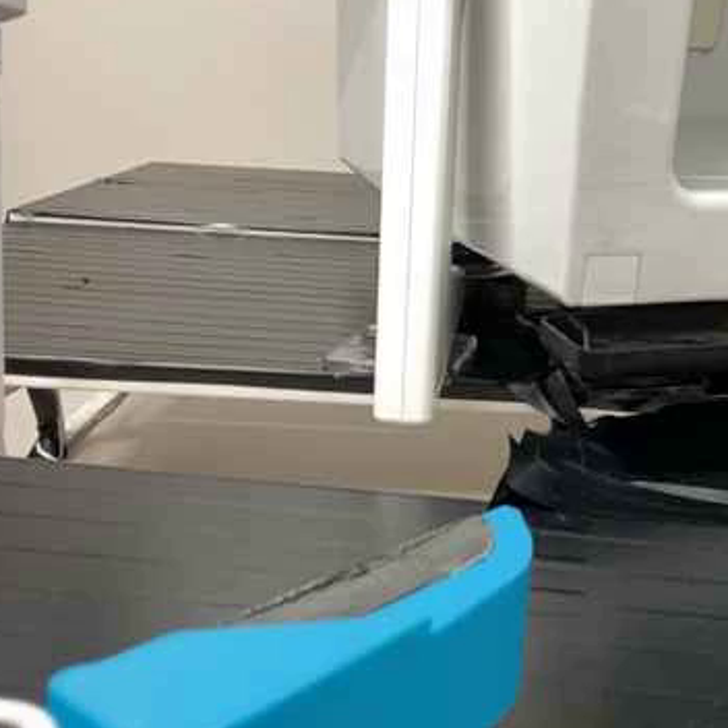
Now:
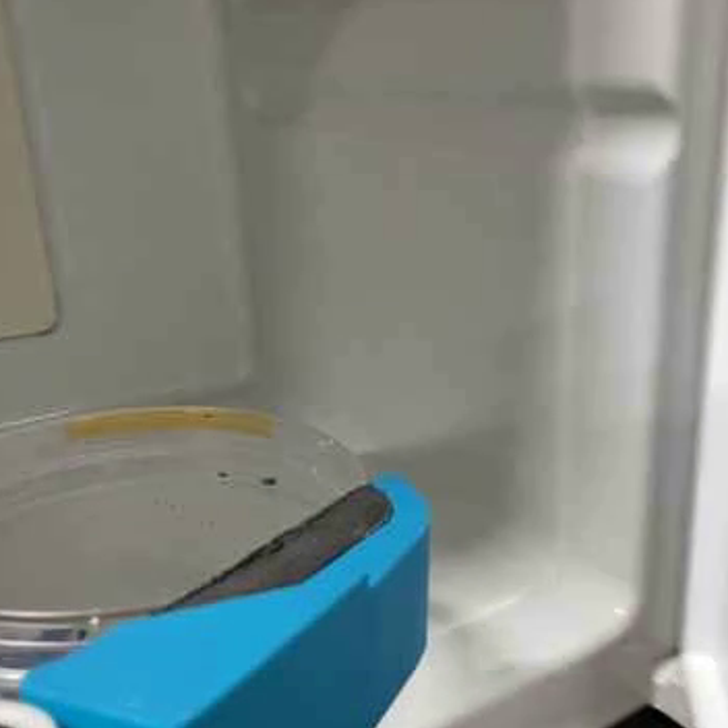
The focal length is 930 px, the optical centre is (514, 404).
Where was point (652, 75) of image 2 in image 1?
out of view
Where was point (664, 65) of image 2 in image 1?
out of view
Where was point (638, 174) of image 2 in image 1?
out of view
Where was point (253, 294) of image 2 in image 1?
out of view
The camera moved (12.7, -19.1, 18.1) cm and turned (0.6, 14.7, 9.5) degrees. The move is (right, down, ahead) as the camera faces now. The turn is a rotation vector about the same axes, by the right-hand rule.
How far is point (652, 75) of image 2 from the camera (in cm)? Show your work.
In image 1: out of view, so can't triangulate
Depth by eye ≈ 24.8 cm
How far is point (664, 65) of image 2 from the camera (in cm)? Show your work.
In image 1: out of view, so can't triangulate
Depth by eye ≈ 24.4 cm
